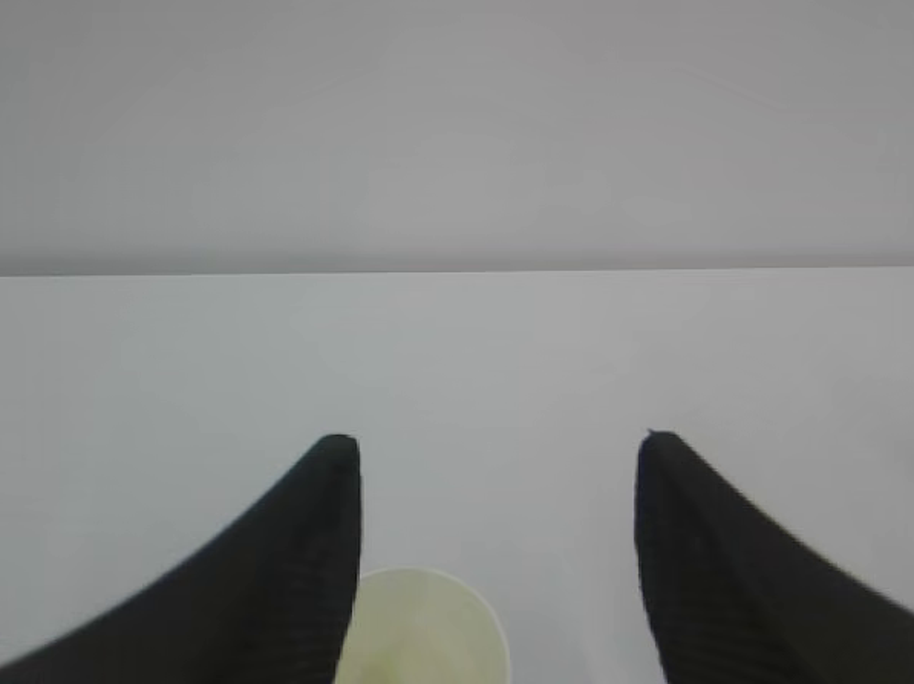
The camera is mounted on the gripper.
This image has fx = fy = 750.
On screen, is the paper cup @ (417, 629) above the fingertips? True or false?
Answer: False.
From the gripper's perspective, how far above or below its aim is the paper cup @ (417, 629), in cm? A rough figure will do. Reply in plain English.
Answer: Jog 14 cm down.
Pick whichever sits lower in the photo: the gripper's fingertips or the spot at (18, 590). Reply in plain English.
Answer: The spot at (18, 590) is lower in the photo.
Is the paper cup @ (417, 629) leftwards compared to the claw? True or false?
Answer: true
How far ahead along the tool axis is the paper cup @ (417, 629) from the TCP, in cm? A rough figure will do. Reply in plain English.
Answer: About 11 cm, forward only.
